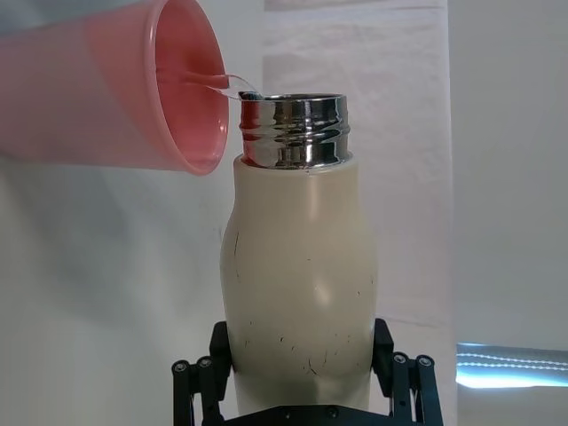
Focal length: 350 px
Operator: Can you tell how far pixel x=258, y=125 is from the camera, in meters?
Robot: ~0.119 meters.
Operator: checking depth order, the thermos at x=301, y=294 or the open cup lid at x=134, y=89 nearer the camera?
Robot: The open cup lid.
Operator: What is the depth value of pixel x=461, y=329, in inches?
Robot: ~29.6 inches.
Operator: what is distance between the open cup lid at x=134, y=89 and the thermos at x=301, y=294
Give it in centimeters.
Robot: ~9.0 centimeters.
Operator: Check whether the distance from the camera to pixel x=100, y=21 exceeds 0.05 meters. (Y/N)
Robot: Y.
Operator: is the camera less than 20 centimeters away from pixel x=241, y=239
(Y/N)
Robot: Y.
